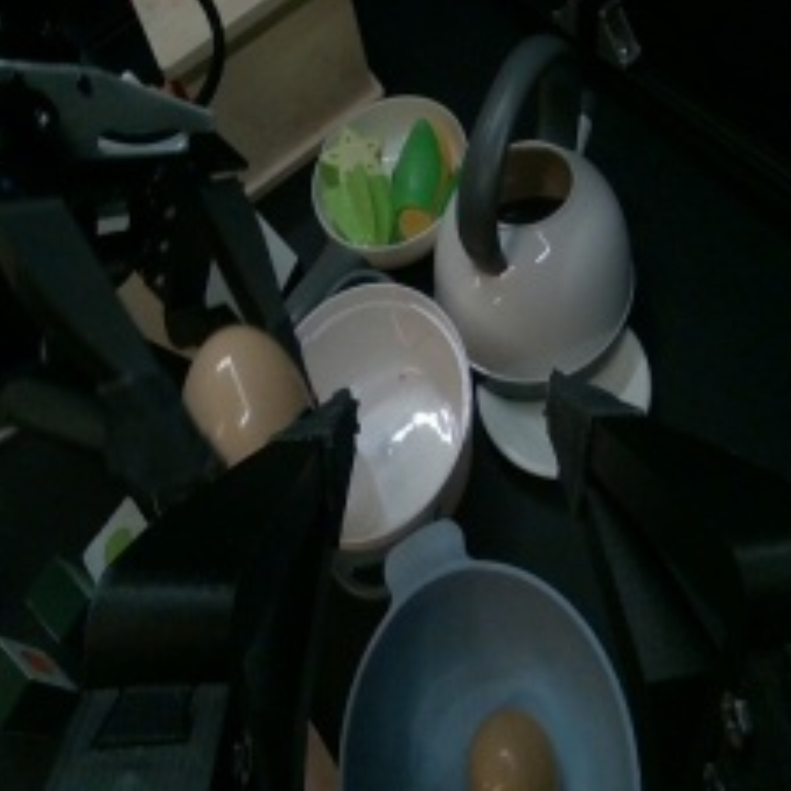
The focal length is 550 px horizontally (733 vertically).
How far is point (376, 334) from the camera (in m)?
0.364
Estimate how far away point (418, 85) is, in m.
0.533
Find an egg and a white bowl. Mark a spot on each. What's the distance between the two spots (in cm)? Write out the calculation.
Egg: pixel (509, 750), depth ≈ 24.6 cm
White bowl: pixel (390, 120), depth ≈ 46.1 cm
Gap in the image plane ≈ 28.6 cm
Depth gap = 46.1 - 24.6 = 21.5 cm
Distance = sqrt(gap in the image plane^2 + depth gap^2) = sqrt(28.6^2 + 21.5^2) = 35.8 cm
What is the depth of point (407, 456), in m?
0.348
